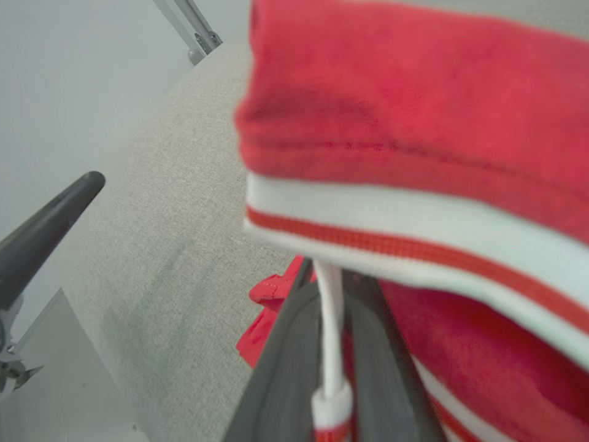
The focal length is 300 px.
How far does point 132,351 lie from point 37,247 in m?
0.137

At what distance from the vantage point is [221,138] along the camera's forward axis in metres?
0.337

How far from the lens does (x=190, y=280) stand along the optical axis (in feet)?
0.838

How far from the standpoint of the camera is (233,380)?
0.196m

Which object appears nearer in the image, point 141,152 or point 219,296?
point 219,296

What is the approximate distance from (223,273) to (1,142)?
2.426 feet

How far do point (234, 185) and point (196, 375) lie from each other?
6.11 inches

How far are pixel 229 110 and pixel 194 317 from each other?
241 millimetres

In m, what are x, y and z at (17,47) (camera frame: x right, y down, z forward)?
(-0.614, -0.384, 0.689)

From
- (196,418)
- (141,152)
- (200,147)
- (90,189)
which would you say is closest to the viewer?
(90,189)

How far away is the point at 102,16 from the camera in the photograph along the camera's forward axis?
0.788 metres

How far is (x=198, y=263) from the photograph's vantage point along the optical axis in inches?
10.23

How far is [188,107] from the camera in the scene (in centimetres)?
43.1

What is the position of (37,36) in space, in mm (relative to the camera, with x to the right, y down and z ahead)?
(-588, -423, 713)

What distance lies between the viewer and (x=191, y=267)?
0.261 metres

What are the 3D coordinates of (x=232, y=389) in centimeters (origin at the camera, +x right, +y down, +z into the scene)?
(-3.8, 10.5, 19.3)

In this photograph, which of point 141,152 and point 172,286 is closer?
point 172,286

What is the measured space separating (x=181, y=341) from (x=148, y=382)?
0.141 feet

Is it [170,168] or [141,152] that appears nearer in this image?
[170,168]

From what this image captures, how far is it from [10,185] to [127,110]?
1.135ft

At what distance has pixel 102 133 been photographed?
2.801 ft

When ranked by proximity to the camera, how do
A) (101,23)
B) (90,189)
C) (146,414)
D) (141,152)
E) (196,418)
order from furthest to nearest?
(101,23) > (141,152) > (146,414) > (196,418) > (90,189)

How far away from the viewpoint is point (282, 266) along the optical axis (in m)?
0.211
